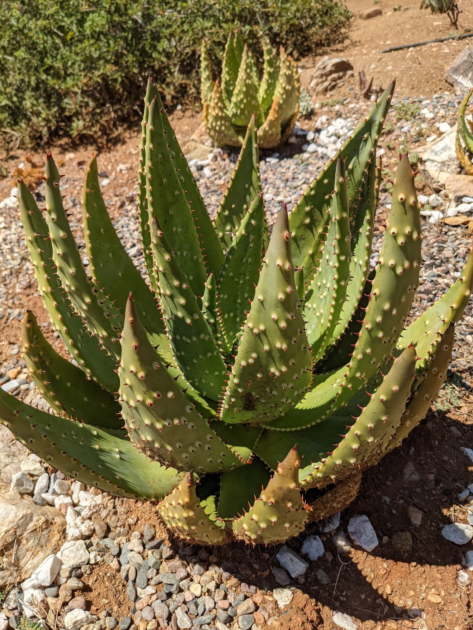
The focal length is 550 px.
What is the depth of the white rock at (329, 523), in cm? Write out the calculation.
Endpoints: (319, 530), (340, 519)
True size ≈ 3.5 cm
Size in pixels = √((340 − 319)² + (530 − 519)²) = 24 px
Depth = focal length × true size ÷ size in pixels = 550 × 3.5 ÷ 24 = 80.2 cm
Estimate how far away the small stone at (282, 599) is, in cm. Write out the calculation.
Endpoints: (273, 596), (293, 596)
True size ≈ 2.7 cm
Size in pixels = 293 − 273 = 20 px
Depth = focal length × true size ÷ size in pixels = 550 × 2.7 ÷ 20 = 74.2 cm
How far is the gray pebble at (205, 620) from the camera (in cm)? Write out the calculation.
Endpoints: (192, 623), (215, 616)
True size ≈ 3.2 cm
Size in pixels = √((215 − 192)² + (623 − 616)²) = 24 px
Depth = focal length × true size ÷ size in pixels = 550 × 3.2 ÷ 24 = 73.3 cm
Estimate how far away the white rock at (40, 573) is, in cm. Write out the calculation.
Endpoints: (56, 555), (22, 590)
True size ≈ 6.9 cm
Size in pixels = √((56 − 22)² + (590 − 555)²) = 49 px
Depth = focal length × true size ÷ size in pixels = 550 × 6.9 ÷ 49 = 77.4 cm
